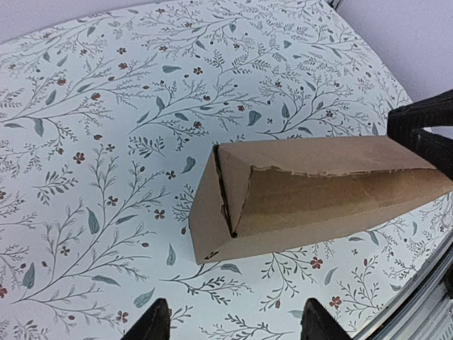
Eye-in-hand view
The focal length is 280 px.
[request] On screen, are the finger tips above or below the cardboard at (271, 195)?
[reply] below
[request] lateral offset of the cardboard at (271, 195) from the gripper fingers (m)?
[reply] 0.019 metres to the right
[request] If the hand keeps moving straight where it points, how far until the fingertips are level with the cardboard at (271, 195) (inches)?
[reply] about 2.6 inches
